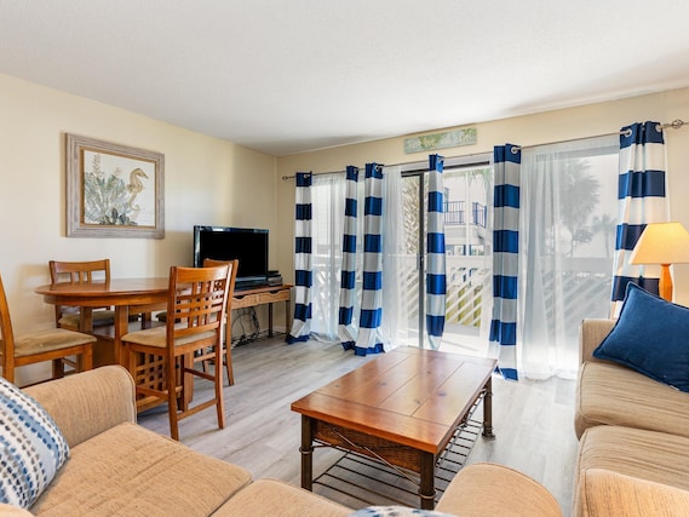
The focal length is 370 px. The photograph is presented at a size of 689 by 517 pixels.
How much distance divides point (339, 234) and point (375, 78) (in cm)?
194

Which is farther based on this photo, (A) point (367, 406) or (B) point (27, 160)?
(B) point (27, 160)

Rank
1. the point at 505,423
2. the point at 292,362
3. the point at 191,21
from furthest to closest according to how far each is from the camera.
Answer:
the point at 292,362, the point at 505,423, the point at 191,21

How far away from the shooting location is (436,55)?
2.27m

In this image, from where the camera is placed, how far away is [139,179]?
10.8 feet

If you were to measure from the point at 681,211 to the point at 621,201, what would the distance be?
1.20ft

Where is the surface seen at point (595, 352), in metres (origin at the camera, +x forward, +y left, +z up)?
(2.05, -1.37, -0.52)

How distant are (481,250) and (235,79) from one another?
2.61 meters

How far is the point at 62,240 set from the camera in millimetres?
2843

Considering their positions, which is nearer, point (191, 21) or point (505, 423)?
point (191, 21)

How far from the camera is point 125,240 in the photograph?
3232 millimetres

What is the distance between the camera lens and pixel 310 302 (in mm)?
4331

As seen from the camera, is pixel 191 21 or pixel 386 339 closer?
pixel 191 21

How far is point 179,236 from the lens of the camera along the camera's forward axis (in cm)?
367

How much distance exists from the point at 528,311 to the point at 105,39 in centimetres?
355

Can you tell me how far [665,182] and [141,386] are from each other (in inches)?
149

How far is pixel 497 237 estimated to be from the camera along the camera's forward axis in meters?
3.24

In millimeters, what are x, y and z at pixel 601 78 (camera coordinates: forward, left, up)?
(2589, -1774, 1246)

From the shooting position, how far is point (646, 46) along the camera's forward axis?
7.19ft

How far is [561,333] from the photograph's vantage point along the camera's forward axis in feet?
10.1

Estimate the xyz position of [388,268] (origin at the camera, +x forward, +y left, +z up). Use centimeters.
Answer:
(391, -46, -10)

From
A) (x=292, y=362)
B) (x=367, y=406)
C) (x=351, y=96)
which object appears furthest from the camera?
(x=292, y=362)

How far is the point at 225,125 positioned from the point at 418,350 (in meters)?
2.73
